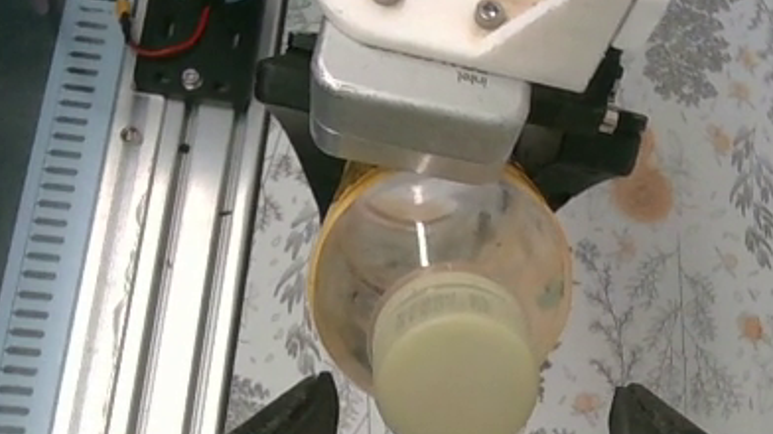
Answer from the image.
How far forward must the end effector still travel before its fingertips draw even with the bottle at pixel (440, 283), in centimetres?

To be level with the bottle at pixel (440, 283), the gripper must still advance 1.4cm.

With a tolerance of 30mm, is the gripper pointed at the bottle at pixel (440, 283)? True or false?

True.

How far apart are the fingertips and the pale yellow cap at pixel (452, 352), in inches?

The pale yellow cap at pixel (452, 352) sits 0.6in from the gripper's fingertips.

